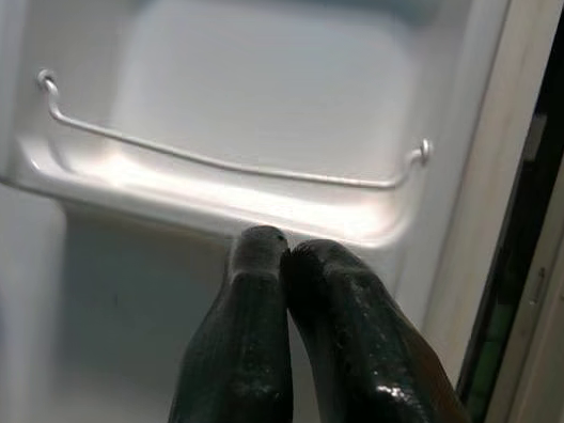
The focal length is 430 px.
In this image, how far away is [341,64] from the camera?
22.6 cm

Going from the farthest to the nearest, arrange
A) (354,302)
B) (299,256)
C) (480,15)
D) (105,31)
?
(105,31) > (480,15) > (299,256) > (354,302)

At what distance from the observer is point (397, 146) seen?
21.8 cm

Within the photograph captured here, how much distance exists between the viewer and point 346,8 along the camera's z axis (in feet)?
0.733

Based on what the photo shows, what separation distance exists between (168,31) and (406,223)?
0.532ft

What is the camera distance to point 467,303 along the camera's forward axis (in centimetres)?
23.2

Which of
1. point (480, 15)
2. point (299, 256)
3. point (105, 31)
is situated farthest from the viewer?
point (105, 31)

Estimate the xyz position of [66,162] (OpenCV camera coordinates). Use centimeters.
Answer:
(-10.3, -2.3, 20.1)

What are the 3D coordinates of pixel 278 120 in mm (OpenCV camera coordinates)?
(-2, -48, 230)

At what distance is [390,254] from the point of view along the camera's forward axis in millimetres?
177

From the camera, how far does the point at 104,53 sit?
0.228 metres

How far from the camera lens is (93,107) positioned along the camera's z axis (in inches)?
8.81

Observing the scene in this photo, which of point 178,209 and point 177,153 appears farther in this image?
point 177,153

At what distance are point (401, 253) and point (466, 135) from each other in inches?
2.33

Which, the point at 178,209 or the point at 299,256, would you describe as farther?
the point at 178,209

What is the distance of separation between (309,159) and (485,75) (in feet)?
0.288

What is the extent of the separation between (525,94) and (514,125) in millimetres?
15

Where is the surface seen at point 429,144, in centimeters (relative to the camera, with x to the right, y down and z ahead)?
(6.4, -2.9, 19.2)

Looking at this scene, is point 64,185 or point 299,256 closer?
point 299,256

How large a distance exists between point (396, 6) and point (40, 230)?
0.233m

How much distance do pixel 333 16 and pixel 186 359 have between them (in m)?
0.207

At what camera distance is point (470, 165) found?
205 millimetres

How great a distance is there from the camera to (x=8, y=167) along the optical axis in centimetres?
19.2
